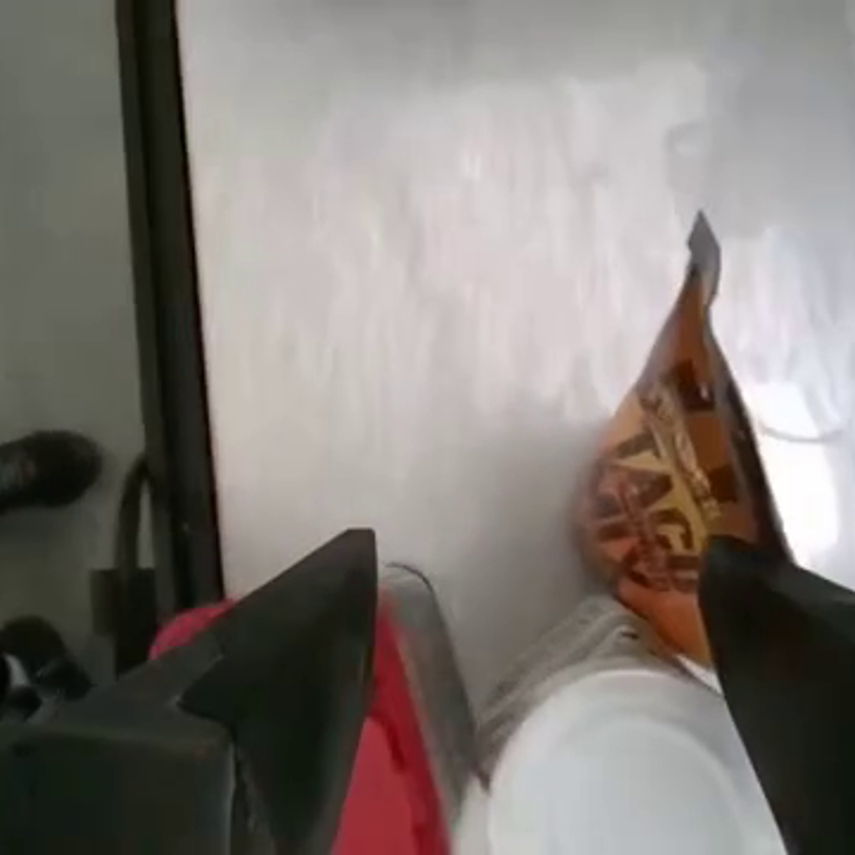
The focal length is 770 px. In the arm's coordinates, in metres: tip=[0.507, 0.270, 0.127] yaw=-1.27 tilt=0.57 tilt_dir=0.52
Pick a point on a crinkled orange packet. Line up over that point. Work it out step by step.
Crinkled orange packet: at (675, 485)
Spot straight below the gripper: (561, 574)
Offset right in the picture ≈ 0.022 m
Offset up in the picture ≈ 0.014 m
Picture right, in the arm's axes = (cos(yaw), sin(yaw)) = (cos(-1.27), sin(-1.27)) = (0.296, -0.955)
Picture up, in the arm's axes = (-sin(yaw), cos(yaw)) = (0.955, 0.296)
Move = offset right · picture right + offset up · picture up = 0.022 · (0.296, -0.955) + 0.014 · (0.955, 0.296) = (0.020, -0.017) m
Target = tip + move = (0.507, 0.270) + (0.020, -0.017) = (0.527, 0.253) m
Length of the move = √(0.020² + (-0.017)²) = 0.026 m
Lined up already (within 0.02 m)? 0.026 ≥ 0.02, so no
